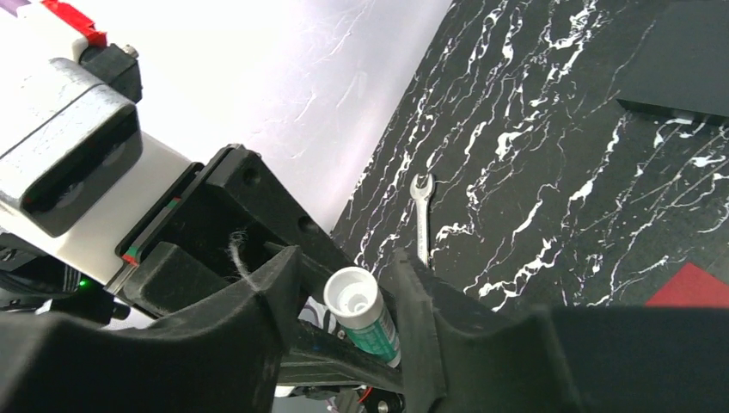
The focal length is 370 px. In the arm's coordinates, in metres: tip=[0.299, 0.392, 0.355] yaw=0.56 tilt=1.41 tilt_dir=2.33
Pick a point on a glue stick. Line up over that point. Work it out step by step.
Glue stick: pixel (352, 296)
Going straight down, the gripper lands at: (345, 254)
Error right in the image: about 0.007 m
Error up in the image: about -0.019 m
Image right, in the arm's axes = (cos(yaw), sin(yaw)) = (cos(0.56), sin(0.56)) = (0.847, 0.531)
Image up, in the arm's axes = (-sin(yaw), cos(yaw)) = (-0.531, 0.847)
Move = error right * image right + error up * image up = 0.007 * (0.847, 0.531) + (-0.019) * (-0.531, 0.847) = (0.016, -0.012) m
Target = tip + move = (0.299, 0.392) + (0.016, -0.012) = (0.315, 0.380) m
Length of the move = sqrt(0.016^2 + (-0.012)^2) = 0.02000 m
Lined up before the move (within 0.02 m)? 0.02000 >= 0.02, so no
